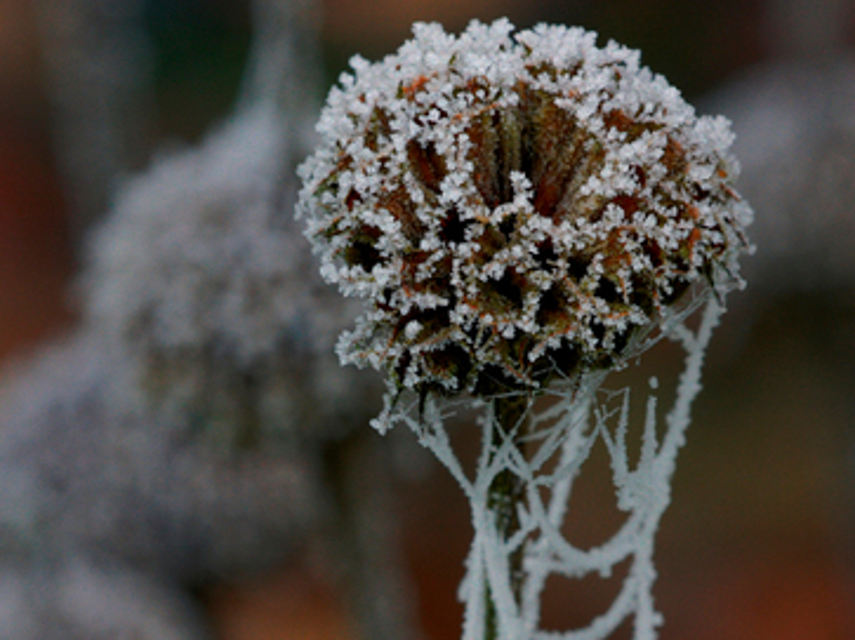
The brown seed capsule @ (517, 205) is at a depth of 6.3 in.
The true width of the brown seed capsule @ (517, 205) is 1.5 in.
